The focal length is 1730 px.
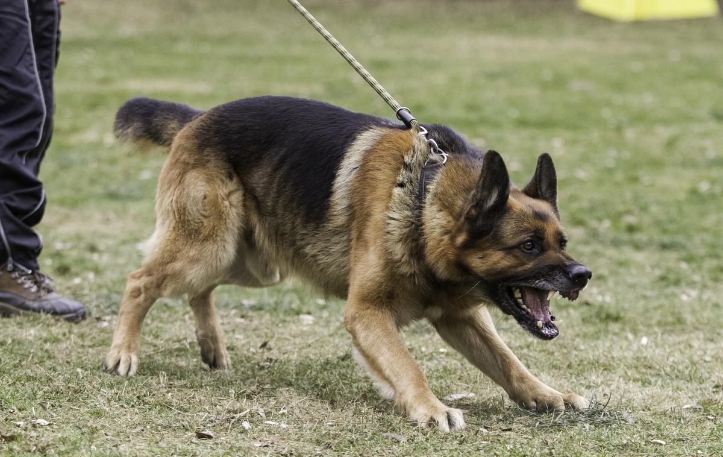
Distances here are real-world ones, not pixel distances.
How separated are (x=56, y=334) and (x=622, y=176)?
13278 millimetres

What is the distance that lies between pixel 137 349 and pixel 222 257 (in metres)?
0.74

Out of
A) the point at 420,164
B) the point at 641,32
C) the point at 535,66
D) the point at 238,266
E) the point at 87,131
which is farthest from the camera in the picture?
the point at 641,32

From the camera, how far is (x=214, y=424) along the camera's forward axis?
26.5 ft

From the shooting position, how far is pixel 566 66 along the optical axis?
125ft

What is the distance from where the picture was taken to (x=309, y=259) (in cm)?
987

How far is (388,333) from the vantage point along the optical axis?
341 inches

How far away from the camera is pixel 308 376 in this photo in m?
10.1

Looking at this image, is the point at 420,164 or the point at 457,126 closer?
the point at 420,164

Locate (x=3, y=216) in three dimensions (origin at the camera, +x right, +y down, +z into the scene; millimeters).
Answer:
(-2399, -79, 11602)

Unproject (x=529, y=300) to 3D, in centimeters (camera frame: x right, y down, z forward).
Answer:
(81, 35, 837)

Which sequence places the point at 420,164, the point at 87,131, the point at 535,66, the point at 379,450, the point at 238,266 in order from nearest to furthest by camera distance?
the point at 379,450
the point at 420,164
the point at 238,266
the point at 87,131
the point at 535,66

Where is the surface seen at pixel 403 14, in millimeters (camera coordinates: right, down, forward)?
(1268, -6484, 52344)

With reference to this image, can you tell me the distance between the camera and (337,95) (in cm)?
3184

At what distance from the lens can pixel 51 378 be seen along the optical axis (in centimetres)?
904

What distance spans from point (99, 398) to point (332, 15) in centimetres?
4229

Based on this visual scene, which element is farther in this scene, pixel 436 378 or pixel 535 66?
pixel 535 66

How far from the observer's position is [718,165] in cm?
2412

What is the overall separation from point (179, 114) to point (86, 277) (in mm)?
4084

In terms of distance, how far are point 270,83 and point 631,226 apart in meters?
16.3

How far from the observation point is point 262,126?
1008 centimetres

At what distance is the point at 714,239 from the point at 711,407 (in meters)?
9.20

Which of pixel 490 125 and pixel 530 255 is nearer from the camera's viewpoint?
pixel 530 255
